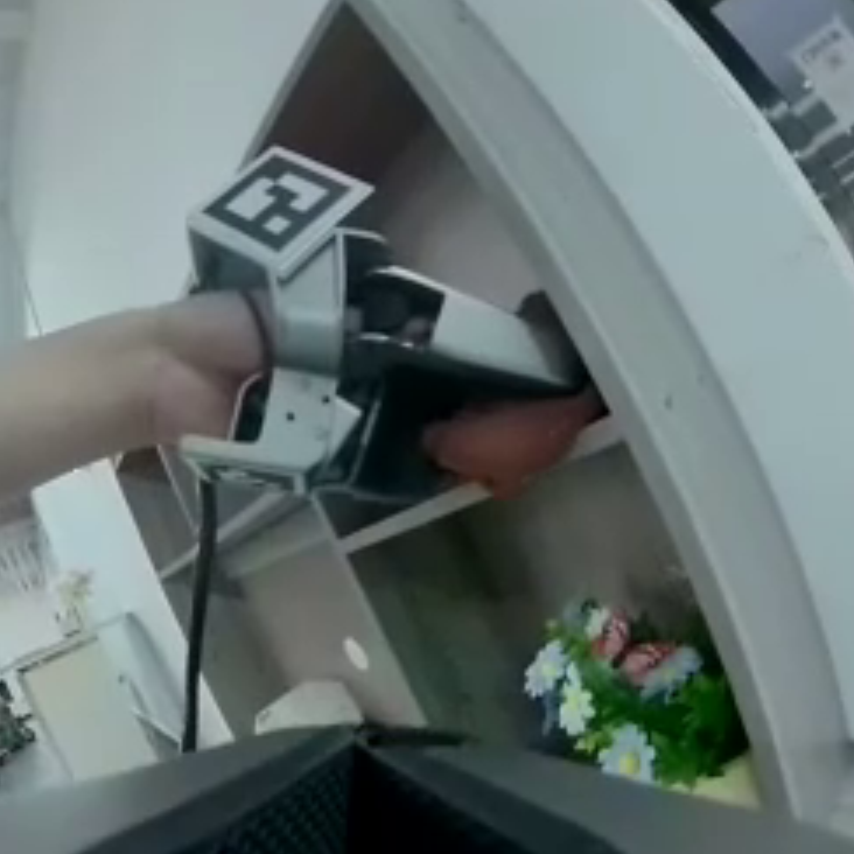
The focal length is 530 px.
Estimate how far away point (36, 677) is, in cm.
153.6
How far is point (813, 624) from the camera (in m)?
0.253
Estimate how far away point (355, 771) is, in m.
0.099
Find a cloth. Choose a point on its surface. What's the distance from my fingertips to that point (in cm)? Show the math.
Where the fingertips would meet: pixel (321, 711), depth: about 10.7 cm
Cloth: pixel (530, 435), depth: about 22.4 cm
Ahead = object depth - fingertip depth = 22.4 - 10.7 = 11.7 cm
Right of the fingertips: about 8.4 cm
Down from the fingertips: about -6.5 cm
Total distance = sqrt(ahead^2 + right^2 + down^2) = sqrt(11.7^2 + 8.4^2 + (-6.5)^2) = 15.8 cm
